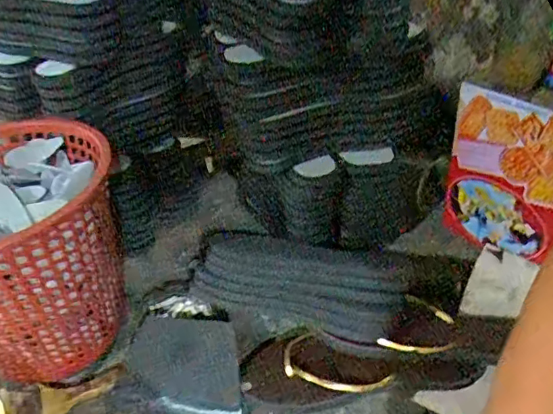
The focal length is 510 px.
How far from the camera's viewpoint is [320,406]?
57.0cm

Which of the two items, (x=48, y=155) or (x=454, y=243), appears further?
(x=454, y=243)

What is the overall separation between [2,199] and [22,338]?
154mm

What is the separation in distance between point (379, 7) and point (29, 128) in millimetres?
443

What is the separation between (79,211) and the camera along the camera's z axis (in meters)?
0.50

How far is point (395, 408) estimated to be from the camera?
56.4cm

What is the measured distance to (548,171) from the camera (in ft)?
2.03

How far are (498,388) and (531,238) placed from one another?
0.33 m

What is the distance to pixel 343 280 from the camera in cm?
76.1

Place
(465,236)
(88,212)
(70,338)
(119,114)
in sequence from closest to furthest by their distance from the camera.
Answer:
(88,212) < (70,338) < (119,114) < (465,236)

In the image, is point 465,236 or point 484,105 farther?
point 465,236

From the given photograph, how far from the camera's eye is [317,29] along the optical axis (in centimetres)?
56.6

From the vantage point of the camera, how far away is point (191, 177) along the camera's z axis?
2.061ft

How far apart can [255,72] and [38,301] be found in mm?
339

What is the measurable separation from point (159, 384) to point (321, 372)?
0.603 feet

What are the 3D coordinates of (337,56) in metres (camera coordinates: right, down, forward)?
(0.072, -0.176, 0.609)

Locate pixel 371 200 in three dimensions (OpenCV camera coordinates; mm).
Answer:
(133, -9, 735)

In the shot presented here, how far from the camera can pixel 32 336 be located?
1.768ft

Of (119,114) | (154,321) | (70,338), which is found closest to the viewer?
(70,338)

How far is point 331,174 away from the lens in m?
0.70

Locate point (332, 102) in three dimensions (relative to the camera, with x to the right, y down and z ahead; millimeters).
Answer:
(70, -132, 651)

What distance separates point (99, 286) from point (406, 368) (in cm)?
35.3
